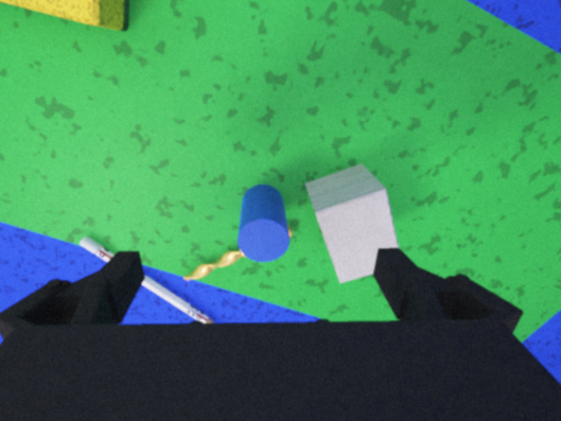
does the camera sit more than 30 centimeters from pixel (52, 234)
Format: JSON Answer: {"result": false}
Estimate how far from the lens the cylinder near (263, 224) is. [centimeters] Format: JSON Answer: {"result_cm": 15.6}
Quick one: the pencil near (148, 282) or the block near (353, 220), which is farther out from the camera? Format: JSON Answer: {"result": "pencil"}
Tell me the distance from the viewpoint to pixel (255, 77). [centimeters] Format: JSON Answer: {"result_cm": 16.3}
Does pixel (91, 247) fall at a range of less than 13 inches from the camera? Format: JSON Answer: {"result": true}
